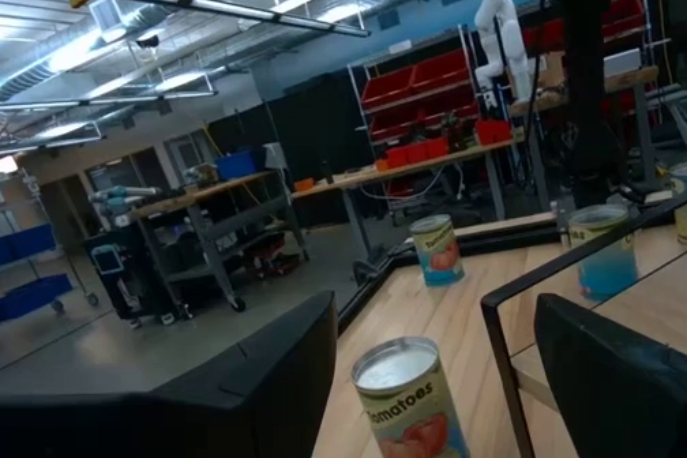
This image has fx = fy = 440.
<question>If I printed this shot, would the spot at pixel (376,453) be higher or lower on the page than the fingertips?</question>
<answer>In the shot, the spot at pixel (376,453) appears lower than the fingertips.</answer>
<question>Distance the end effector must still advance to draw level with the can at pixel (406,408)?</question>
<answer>Roughly 5.8 inches.</answer>
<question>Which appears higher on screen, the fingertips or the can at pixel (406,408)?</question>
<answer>In the photo, the fingertips appear higher than the can at pixel (406,408).</answer>
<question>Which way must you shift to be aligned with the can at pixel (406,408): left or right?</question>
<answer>Pretty sure it's left.</answer>
